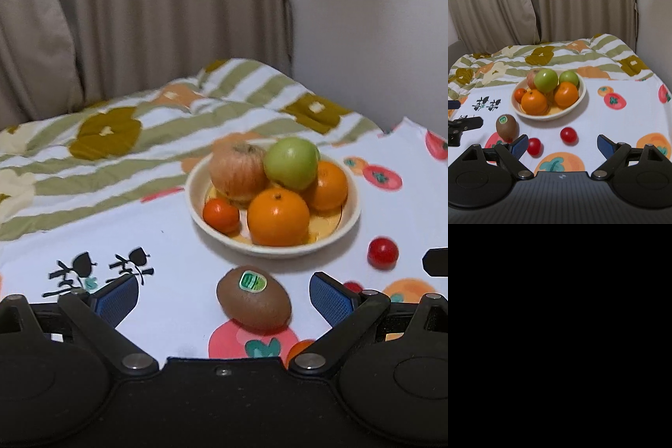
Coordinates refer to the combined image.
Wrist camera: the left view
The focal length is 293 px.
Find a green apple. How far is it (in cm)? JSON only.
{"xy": [291, 162], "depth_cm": 27.5}
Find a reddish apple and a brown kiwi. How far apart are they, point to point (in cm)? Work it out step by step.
Reddish apple: pixel (238, 172), depth ~ 30.5 cm
Brown kiwi: pixel (254, 299), depth ~ 21.9 cm
Difference in the image plane ~ 11.0 cm
Depth difference = 30.5 - 21.9 = 8.6 cm
Total distance = sqrt(difference in the image plane**2 + depth difference**2) = sqrt(11.0**2 + 8.6**2) = 14.0 cm
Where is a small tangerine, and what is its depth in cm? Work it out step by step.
Pixel: (221, 216)
Opposite edges: (204, 204), (239, 227)
Size in the image = sqrt((239 - 204)**2 + (227 - 204)**2) = 42 px
Actual size ~ 4.3 cm
Distance from the camera = focal length * actual size / size in the image = 293 * 4.3 / 42 = 30.0 cm
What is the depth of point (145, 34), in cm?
109.6
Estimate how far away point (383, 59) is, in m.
0.846
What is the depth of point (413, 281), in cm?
24.8
